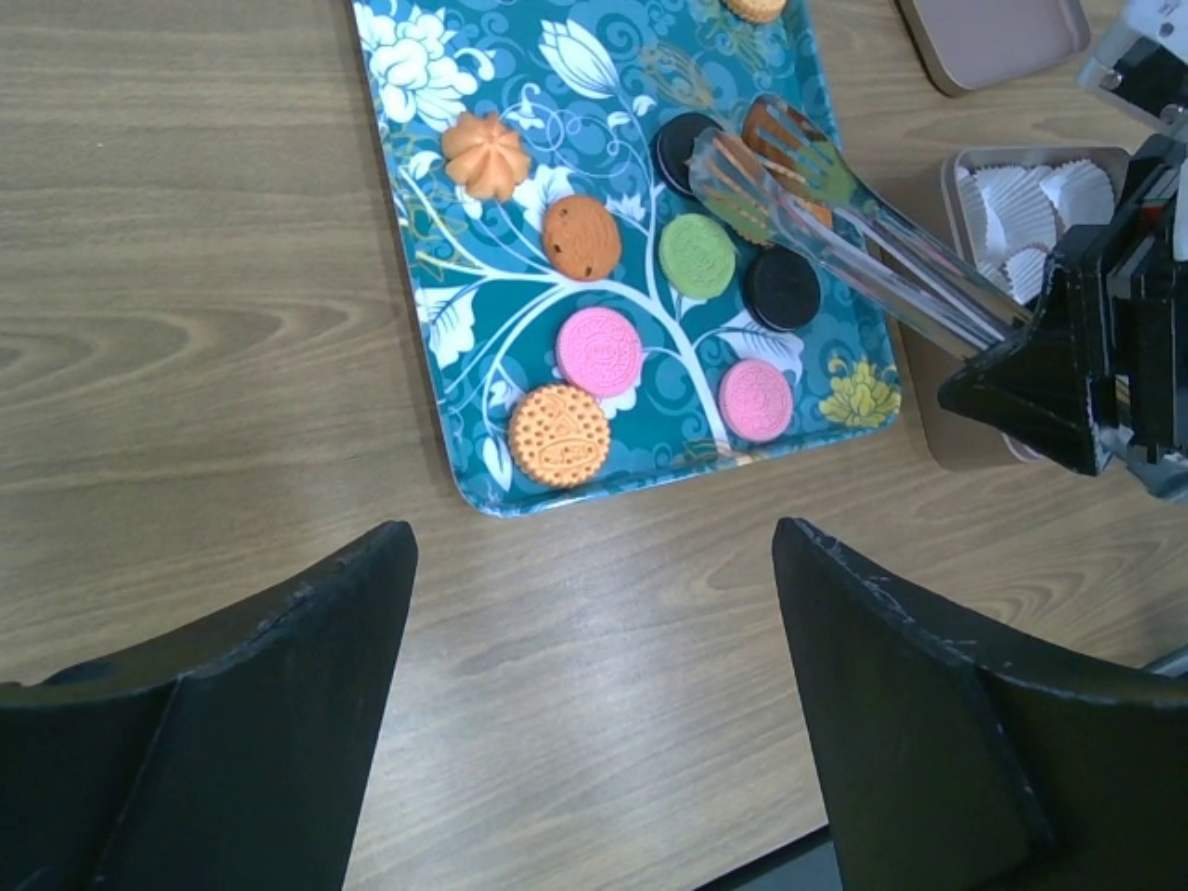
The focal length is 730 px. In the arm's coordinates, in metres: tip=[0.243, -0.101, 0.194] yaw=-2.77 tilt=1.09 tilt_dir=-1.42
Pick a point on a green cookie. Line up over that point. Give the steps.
Green cookie: at (695, 245)
Going straight down, the gripper lands at: (436, 558)
Offset right in the picture ≈ 0.129 m
Offset up in the picture ≈ 0.163 m
Picture right, in the arm's axes = (cos(yaw), sin(yaw)) = (cos(-2.77), sin(-2.77)) = (-0.932, -0.363)
Picture up, in the arm's axes = (-sin(yaw), cos(yaw)) = (0.363, -0.932)
Move = offset right × picture right + offset up × picture up = 0.129 × (-0.932, -0.363) + 0.163 × (0.363, -0.932) = (-0.061, -0.199) m
Target = tip + move = (0.243, -0.101) + (-0.061, -0.199) = (0.182, -0.300) m
Length of the move = √((-0.061)² + (-0.199)²) = 0.208 m
Already lined up (within 0.02 m)? 0.208 ≥ 0.02, so no
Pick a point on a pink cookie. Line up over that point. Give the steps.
Pink cookie: at (600, 351)
Going straight down, the gripper lands at: (436, 558)
Offset right in the picture ≈ 0.074 m
Offset up in the picture ≈ 0.100 m
Picture right, in the arm's axes = (cos(yaw), sin(yaw)) = (cos(-2.77), sin(-2.77)) = (-0.932, -0.363)
Picture up, in the arm's axes = (-sin(yaw), cos(yaw)) = (0.363, -0.932)
Move = offset right × picture right + offset up × picture up = 0.074 × (-0.932, -0.363) + 0.100 × (0.363, -0.932) = (-0.033, -0.120) m
Target = tip + move = (0.243, -0.101) + (-0.033, -0.120) = (0.210, -0.221) m
Length of the move = √((-0.033)² + (-0.120)²) = 0.124 m
Already lined up (within 0.02 m)? 0.124 ≥ 0.02, so no
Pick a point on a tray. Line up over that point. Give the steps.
Tray: at (587, 78)
Going straight down, the gripper lands at: (436, 558)
Offset right in the picture ≈ 0.069 m
Offset up in the picture ≈ 0.248 m
Picture right, in the arm's axes = (cos(yaw), sin(yaw)) = (cos(-2.77), sin(-2.77)) = (-0.932, -0.363)
Picture up, in the arm's axes = (-sin(yaw), cos(yaw)) = (0.363, -0.932)
Move = offset right × picture right + offset up × picture up = 0.069 × (-0.932, -0.363) + 0.248 × (0.363, -0.932) = (0.026, -0.256) m
Target = tip + move = (0.243, -0.101) + (0.026, -0.256) = (0.269, -0.357) m
Length of the move = √(0.026² + (-0.256)²) = 0.257 m
Already lined up (within 0.02 m)? 0.257 ≥ 0.02, so no
